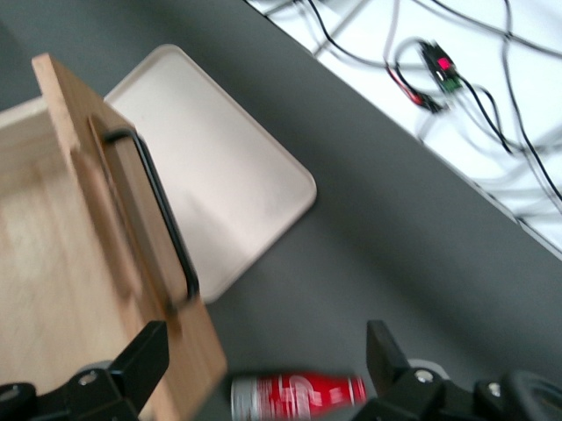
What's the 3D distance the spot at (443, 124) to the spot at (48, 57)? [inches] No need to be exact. Approx. 21 in
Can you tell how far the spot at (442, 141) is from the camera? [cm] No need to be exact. Approx. 55 cm
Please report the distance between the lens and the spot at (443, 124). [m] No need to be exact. Approx. 0.55 m
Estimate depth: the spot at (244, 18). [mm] Approx. 596 mm
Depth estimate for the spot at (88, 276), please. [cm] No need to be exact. Approx. 31 cm
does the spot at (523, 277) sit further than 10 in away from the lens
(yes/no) Yes
